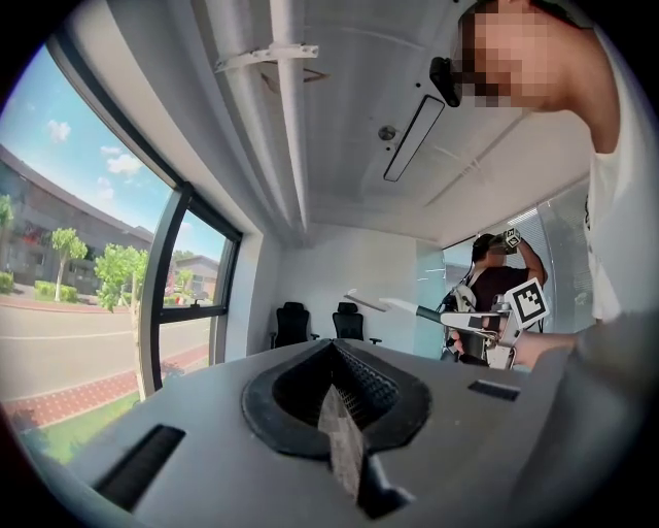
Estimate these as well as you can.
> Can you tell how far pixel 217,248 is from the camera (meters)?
1.437 meters.
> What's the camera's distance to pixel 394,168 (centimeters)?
178.8 centimeters.
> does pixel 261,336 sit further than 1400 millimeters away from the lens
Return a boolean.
True
